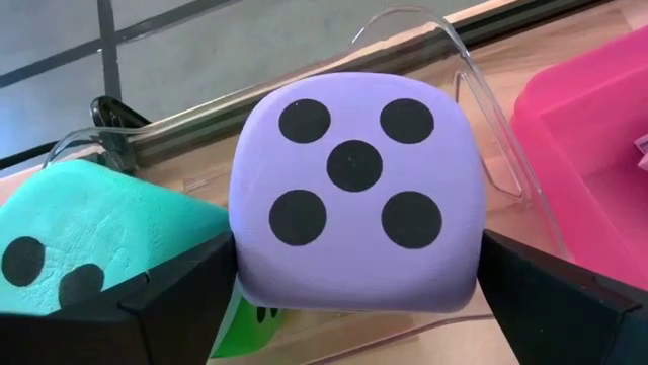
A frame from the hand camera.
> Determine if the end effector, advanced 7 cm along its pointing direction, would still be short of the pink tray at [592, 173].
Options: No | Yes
Yes
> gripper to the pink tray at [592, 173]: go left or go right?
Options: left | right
right
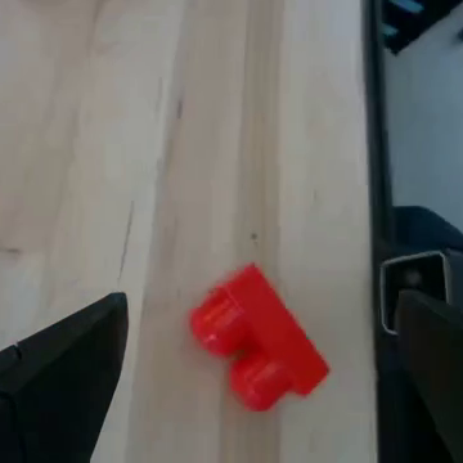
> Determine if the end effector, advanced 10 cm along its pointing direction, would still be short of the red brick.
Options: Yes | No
No
